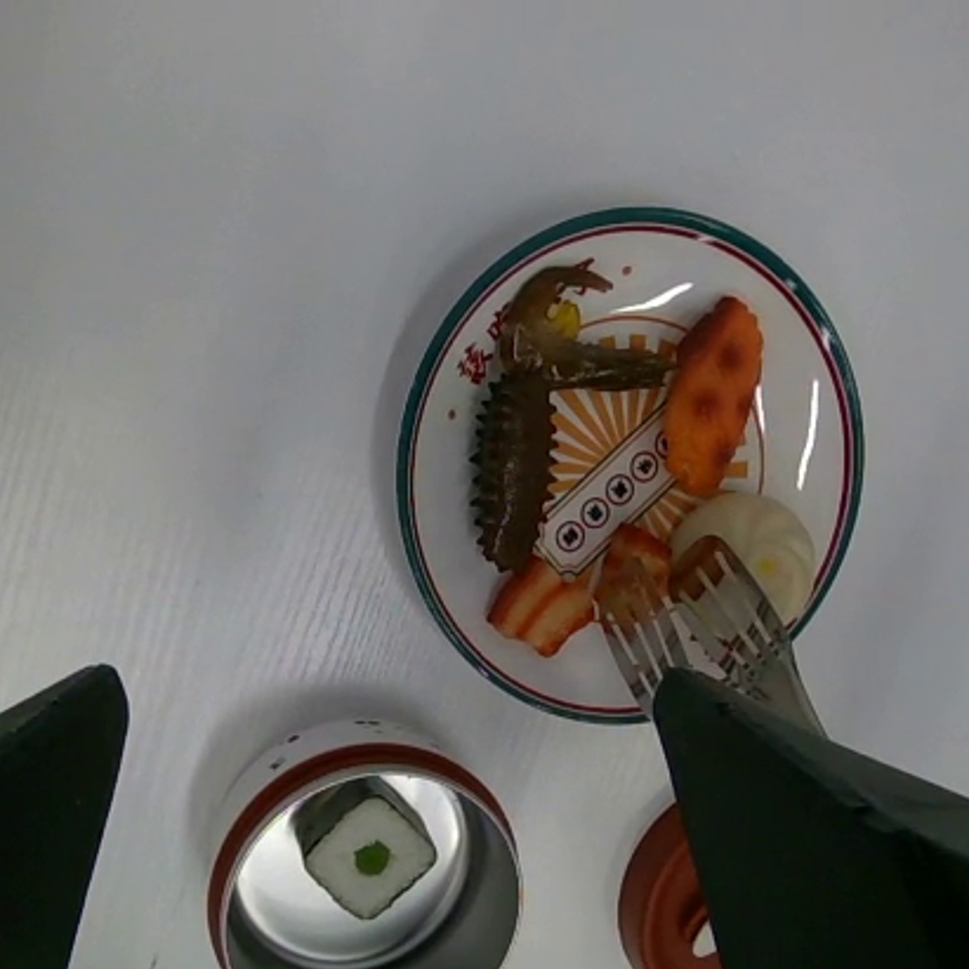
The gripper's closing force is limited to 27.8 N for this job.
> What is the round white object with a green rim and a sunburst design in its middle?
It is a plate.
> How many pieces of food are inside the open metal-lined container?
One
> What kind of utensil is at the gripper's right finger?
A fork
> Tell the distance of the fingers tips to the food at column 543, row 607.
approx. 21.6 cm
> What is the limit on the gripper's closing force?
27.8 N
